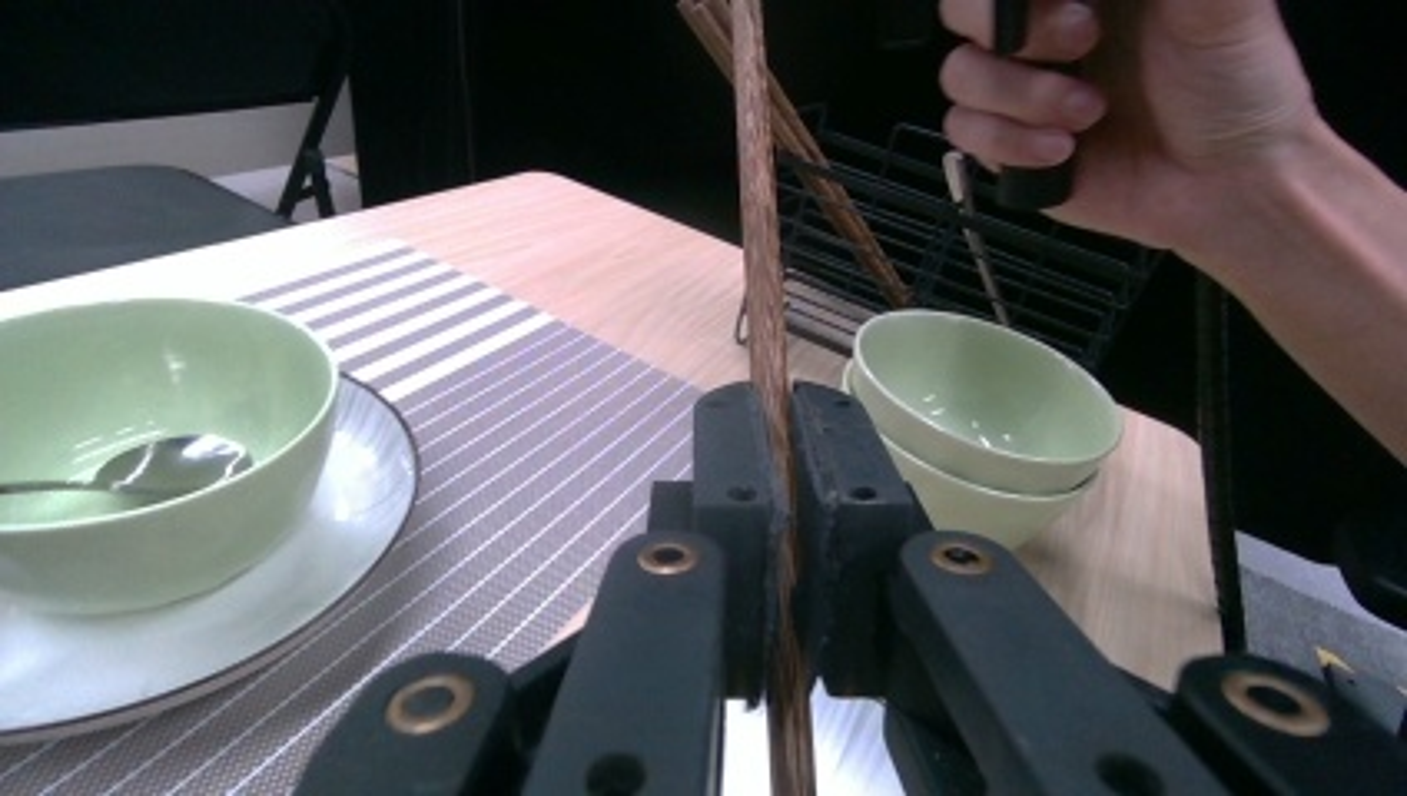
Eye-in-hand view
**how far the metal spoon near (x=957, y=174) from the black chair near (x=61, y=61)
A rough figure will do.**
80 centimetres

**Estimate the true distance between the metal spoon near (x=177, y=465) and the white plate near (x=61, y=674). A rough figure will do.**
7 centimetres

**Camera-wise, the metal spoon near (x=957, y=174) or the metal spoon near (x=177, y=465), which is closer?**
The metal spoon near (x=177, y=465)

